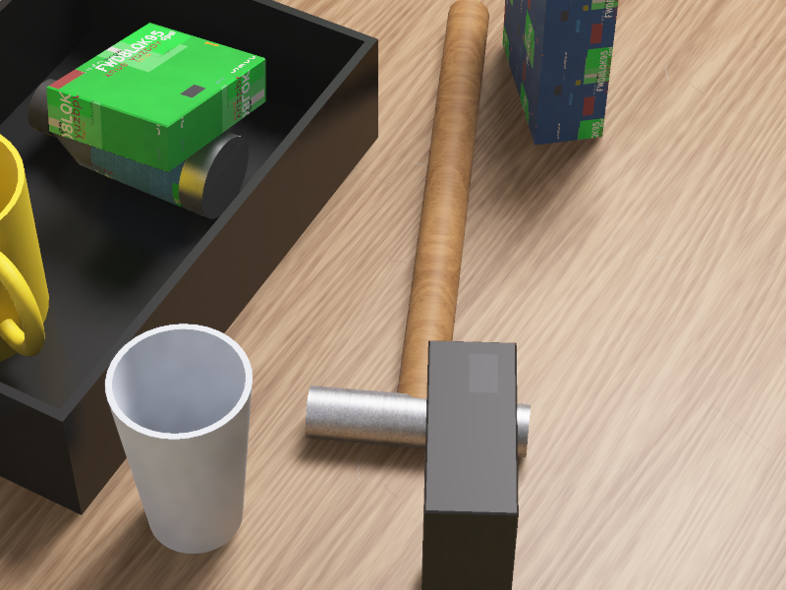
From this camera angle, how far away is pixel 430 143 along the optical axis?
43.35 inches

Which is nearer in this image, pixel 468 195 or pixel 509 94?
pixel 468 195

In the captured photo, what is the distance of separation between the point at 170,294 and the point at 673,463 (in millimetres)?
263

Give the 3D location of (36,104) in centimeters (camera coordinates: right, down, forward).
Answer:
(-19.9, -10.6, 108.6)

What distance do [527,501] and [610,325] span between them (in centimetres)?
12.3

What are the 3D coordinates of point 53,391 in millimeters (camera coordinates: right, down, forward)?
(-174, 50, 997)

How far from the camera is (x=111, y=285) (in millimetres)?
1044

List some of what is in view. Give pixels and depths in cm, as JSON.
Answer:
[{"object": "cup", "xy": [180, 399], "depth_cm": 92.3}]

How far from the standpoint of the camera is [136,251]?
1.061 m

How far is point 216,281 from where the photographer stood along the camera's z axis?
3.256 feet

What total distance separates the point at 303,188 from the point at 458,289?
0.333 feet

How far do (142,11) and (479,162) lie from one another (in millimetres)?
219

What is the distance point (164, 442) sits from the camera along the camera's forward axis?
854mm

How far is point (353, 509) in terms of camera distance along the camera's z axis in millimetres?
953

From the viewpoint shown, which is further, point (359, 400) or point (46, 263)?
point (46, 263)

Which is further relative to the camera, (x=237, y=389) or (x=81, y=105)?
(x=81, y=105)

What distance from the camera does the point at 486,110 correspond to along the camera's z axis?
1139 mm

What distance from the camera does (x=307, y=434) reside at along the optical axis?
968 millimetres
